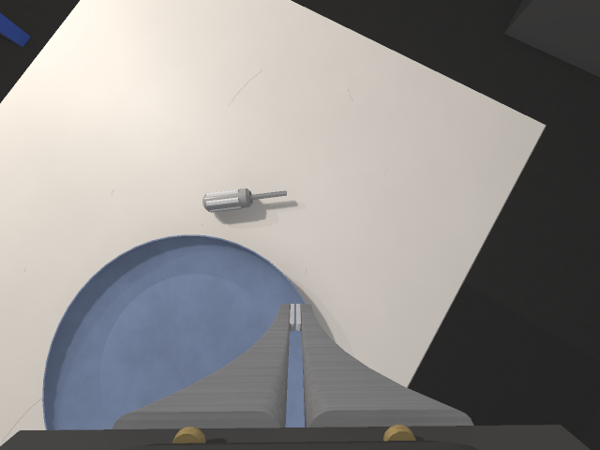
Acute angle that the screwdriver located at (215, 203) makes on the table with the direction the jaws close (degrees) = 7 deg
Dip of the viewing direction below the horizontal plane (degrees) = 82 deg
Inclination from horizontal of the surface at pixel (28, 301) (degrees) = 0 deg
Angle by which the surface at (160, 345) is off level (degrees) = 0 deg
